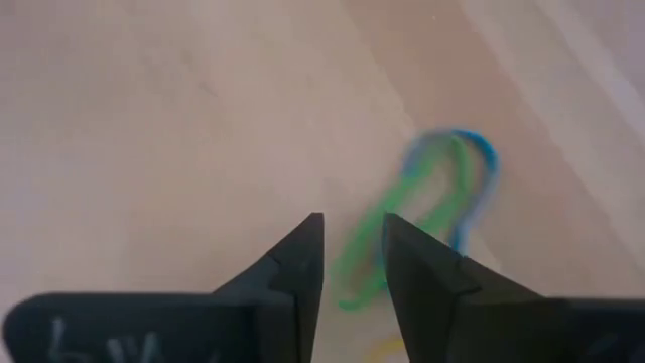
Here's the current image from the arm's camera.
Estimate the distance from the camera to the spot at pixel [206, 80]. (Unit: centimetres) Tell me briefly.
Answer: 14.8 cm.
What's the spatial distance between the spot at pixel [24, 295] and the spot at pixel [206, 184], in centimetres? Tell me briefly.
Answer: Around 8.4 cm, point to point.
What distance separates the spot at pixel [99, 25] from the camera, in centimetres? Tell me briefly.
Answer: It's roughly 15.5 cm from the lens.
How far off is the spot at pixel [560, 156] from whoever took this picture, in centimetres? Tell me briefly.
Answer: 13.7 cm or so.
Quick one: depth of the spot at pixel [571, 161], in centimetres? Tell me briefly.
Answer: It's roughly 13.7 cm from the lens.
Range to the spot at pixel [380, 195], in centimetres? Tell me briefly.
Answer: It's roughly 13.5 cm from the lens.
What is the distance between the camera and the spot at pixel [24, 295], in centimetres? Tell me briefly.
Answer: Close to 13.0 cm.
